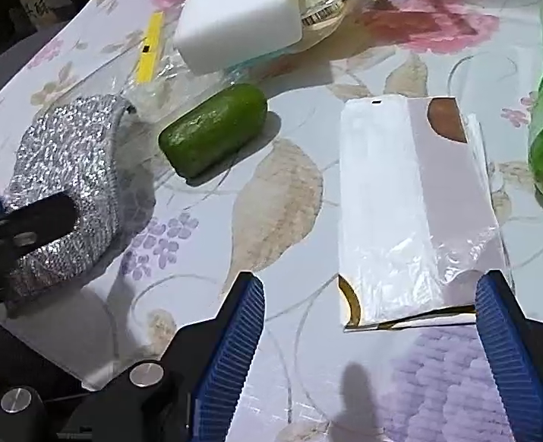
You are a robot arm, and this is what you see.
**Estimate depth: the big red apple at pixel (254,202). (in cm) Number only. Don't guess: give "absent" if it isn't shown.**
absent

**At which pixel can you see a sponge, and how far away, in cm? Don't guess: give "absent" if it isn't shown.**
(241,6), 24cm

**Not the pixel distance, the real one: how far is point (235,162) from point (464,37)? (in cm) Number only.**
18

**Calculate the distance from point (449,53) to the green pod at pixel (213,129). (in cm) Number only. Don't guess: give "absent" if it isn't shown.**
16

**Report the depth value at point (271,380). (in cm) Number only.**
18

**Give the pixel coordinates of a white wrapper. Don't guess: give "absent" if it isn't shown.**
(411,208)

